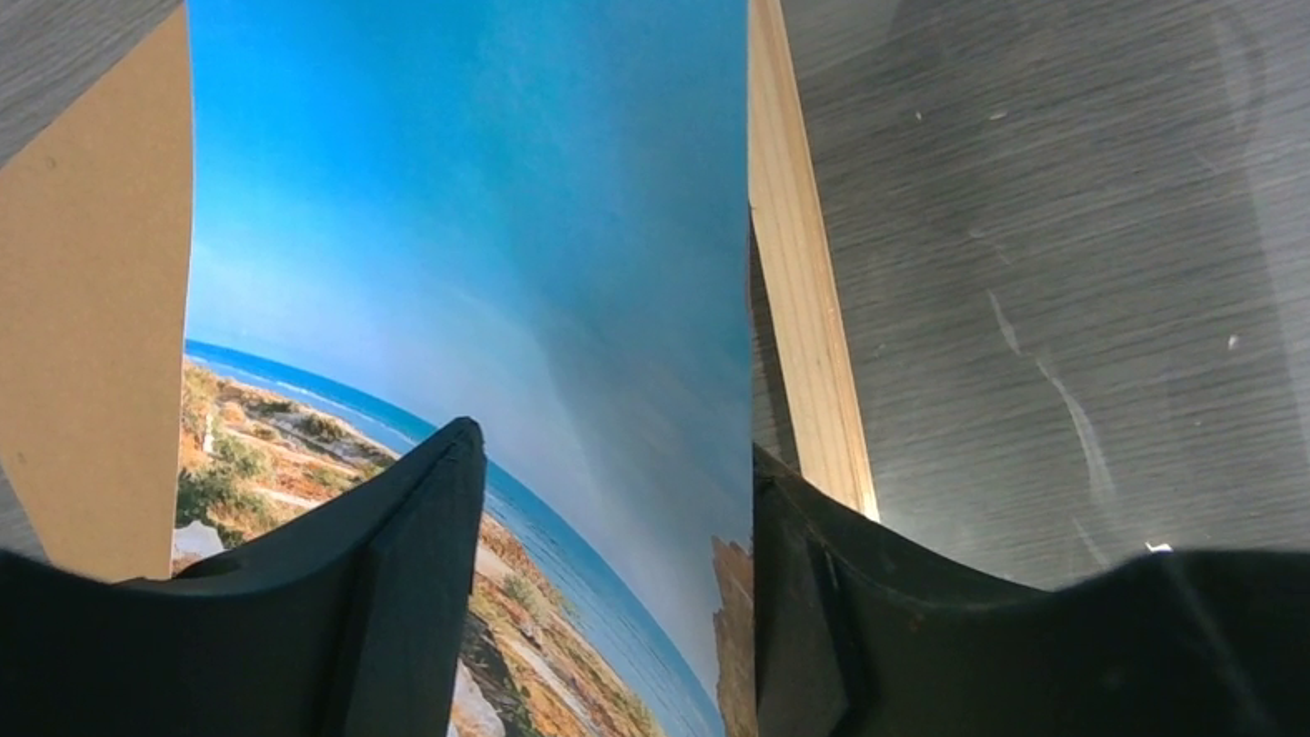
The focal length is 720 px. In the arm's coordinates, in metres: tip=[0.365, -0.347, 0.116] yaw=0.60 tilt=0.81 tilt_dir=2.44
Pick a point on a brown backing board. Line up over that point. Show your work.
Brown backing board: at (49, 272)
Where the gripper would land: (684, 390)
Offset right in the picture ≈ -0.291 m
Offset up in the picture ≈ 0.044 m
Picture right, in the arm's axes = (cos(yaw), sin(yaw)) = (cos(0.60), sin(0.60)) = (0.825, 0.565)
Picture up, in the arm's axes = (-sin(yaw), cos(yaw)) = (-0.565, 0.825)
Move = offset right × picture right + offset up × picture up = -0.291 × (0.825, 0.565) + 0.044 × (-0.565, 0.825) = (-0.265, -0.128) m
Target = tip + move = (0.365, -0.347) + (-0.265, -0.128) = (0.100, -0.475) m
Length of the move = √((-0.265)² + (-0.128)²) = 0.294 m
Lined up before moving (within 0.02 m)? 0.294 ≥ 0.02, so no
